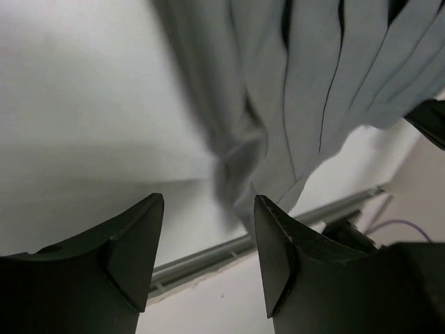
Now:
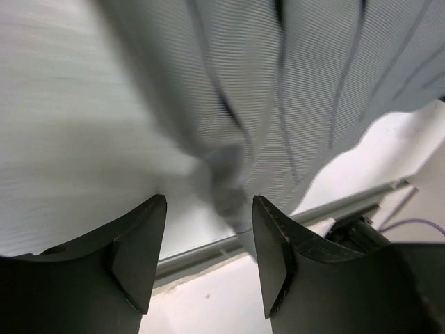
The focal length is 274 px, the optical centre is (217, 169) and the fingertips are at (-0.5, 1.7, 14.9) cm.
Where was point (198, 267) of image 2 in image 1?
[217, 265]
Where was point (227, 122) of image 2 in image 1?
[250, 119]
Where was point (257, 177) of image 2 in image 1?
[263, 176]
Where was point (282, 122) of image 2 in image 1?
[285, 127]
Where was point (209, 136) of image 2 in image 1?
[237, 130]
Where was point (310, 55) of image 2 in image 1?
[305, 72]
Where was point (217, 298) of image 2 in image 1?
[232, 297]
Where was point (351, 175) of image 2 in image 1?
[334, 182]
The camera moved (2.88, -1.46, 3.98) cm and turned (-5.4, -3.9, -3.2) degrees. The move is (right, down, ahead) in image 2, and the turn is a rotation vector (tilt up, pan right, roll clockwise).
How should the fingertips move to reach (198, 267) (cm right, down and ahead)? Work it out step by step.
Same point in image 1: (217, 265)
Lens distortion: small
Without the rotation = (217, 265) rotated by (5.4, 3.9, 3.2) degrees = (231, 237)
Shift in x = 231 - 198 = 33 px
Pixels from centre = 231 - 217 = 14 px
Depth = (focal length * move right - pixels from centre * move ahead) / shift = (274 * 2.88 - 14 * 3.98) / 33 = (789.12 - 55.72) / 33 = 733.4 / 33 = 22.2 cm
Right of the camera = (x - centre x) * depth / focal length = (198 - 217) * 22.2 / 274 = -1.5 cm
Down from the camera = (y - centre y) * depth / focal length = (267 - 169) * 22.2 / 274 = 7.9 cm
Offset = (right, down, depth) - fingertips = (-1.5, 7.9, 22.2) - (-0.5, 1.7, 14.9) = (-1.0, 6.2, 7.3) cm
Is that point where the fingertips would close? no
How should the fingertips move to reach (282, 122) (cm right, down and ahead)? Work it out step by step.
Same point in image 1: (285, 127)
Lens distortion: small
Without the rotation = (285, 127) rotated by (5.4, 3.9, 3.2) degrees = (310, 104)
Shift in x = 310 - 282 = 28 px
Pixels from centre = 310 - 217 = 93 px
Depth = (focal length * move right - pixels from centre * move ahead) / shift = (274 * 2.88 - 93 * 3.98) / 28 = (789.12 - 370.14) / 28 = 418.98 / 28 = 15.0 cm
Right of the camera = (x - centre x) * depth / focal length = (282 - 217) * 15.0 / 274 = 3.6 cm
Down from the camera = (y - centre y) * depth / focal length = (122 - 169) * 15.0 / 274 = -2.6 cm
Offset = (right, down, depth) - fingertips = (3.6, -2.6, 15.0) - (-0.5, 1.7, 14.9) = (4.1, -4.3, 0.1) cm
Is that point where the fingertips would close? no
